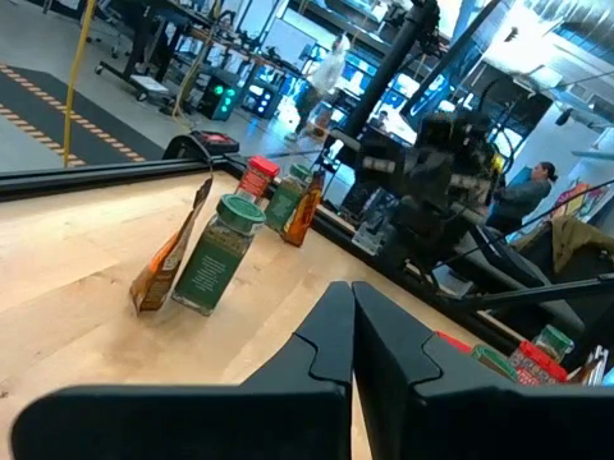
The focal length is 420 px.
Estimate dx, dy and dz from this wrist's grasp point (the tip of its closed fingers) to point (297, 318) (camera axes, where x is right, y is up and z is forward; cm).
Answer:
(-2.1, -7.8, 34.7)

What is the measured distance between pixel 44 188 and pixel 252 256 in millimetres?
238

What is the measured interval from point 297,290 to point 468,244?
2.329 feet

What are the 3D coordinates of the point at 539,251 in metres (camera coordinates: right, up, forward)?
(1.046, -0.095, 1.853)

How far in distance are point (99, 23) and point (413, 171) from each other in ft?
16.622

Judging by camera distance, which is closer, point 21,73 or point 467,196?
point 467,196

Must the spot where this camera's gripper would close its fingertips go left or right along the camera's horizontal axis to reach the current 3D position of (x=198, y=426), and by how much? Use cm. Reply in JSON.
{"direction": "left", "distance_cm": 1.9}

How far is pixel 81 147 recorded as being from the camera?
2.351 meters

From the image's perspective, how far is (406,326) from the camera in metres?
0.077

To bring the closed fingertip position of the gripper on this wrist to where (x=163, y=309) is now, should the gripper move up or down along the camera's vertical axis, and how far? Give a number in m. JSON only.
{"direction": "down", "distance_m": 0.048}

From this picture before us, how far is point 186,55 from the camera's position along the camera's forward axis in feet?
13.448

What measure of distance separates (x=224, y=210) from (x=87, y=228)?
0.466 feet

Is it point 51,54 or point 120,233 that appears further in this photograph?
point 51,54

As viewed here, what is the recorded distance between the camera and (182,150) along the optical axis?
2.371 feet

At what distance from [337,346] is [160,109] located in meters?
4.118

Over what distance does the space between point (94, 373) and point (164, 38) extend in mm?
4423

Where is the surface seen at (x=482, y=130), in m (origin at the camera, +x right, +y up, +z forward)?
(0.237, 0.133, 0.556)

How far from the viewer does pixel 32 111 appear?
7.980 feet

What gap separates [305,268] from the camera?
0.579 metres

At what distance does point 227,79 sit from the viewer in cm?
414.4

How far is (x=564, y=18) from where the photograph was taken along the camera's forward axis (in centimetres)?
319.1

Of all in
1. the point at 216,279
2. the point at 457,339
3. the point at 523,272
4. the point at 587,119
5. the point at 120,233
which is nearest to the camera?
the point at 216,279

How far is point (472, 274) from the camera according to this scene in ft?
3.439

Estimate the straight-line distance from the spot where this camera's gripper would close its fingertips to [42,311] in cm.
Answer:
26.2

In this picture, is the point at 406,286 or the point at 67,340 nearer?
the point at 67,340

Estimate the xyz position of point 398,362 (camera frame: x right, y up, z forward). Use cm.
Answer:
(1.4, -2.1, 6.5)

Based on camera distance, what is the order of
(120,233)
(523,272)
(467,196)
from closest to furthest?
(120,233) < (467,196) < (523,272)
